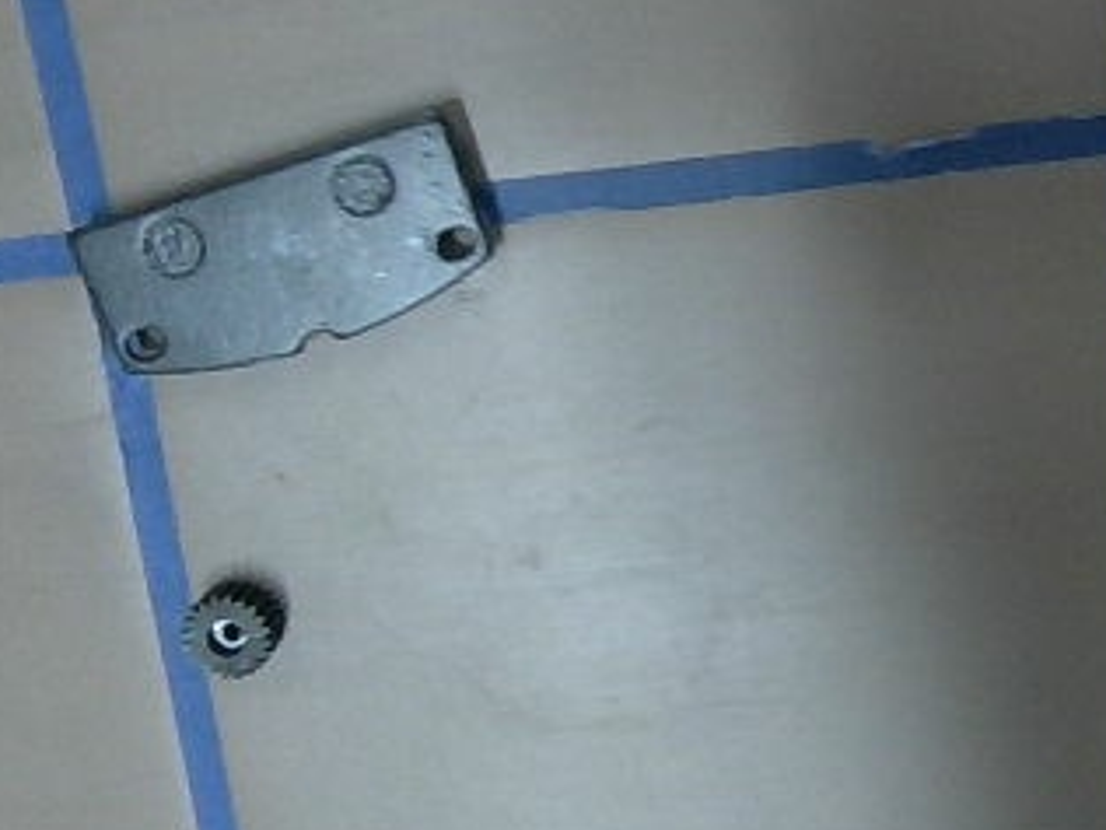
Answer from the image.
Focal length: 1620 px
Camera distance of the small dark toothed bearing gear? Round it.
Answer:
About 39 cm.
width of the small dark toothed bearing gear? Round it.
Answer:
About 2 cm.
